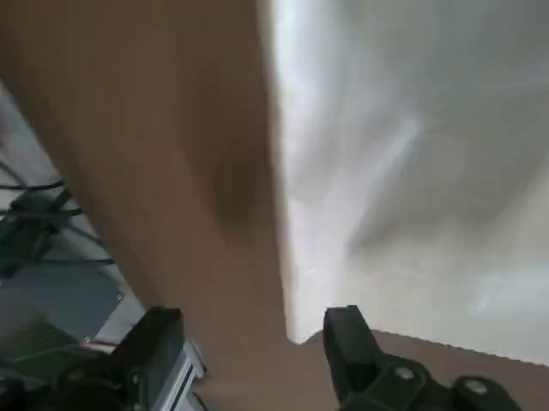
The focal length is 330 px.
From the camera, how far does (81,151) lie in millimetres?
204

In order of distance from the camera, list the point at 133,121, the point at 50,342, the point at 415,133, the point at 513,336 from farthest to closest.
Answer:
the point at 50,342
the point at 513,336
the point at 133,121
the point at 415,133

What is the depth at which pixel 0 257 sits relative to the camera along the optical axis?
9.95 inches

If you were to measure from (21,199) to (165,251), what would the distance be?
0.118 metres

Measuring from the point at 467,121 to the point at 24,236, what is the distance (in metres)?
0.312

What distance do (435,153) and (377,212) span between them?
0.041 metres

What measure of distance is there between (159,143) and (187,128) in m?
0.023

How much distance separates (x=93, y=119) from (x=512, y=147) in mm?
203

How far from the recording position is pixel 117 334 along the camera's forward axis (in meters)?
0.413

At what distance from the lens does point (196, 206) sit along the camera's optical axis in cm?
20.6

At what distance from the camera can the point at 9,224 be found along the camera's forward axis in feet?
0.859

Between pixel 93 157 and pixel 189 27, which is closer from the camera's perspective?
pixel 189 27

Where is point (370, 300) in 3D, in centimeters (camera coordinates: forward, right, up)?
(21.4, 6.0, -5.9)

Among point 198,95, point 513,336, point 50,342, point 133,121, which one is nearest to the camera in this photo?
point 198,95

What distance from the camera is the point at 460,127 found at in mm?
127

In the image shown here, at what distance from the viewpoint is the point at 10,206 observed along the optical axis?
25.9 centimetres

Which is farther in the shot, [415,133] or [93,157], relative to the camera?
[93,157]

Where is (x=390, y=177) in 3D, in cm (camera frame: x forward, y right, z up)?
(15.0, 5.1, 1.4)

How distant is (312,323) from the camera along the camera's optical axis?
240 millimetres

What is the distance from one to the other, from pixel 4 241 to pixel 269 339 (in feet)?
0.753

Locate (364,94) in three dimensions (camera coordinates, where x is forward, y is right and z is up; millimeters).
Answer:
(128, 34, 45)

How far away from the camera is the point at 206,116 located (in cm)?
16.0

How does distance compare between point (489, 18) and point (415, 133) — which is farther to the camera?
point (415, 133)
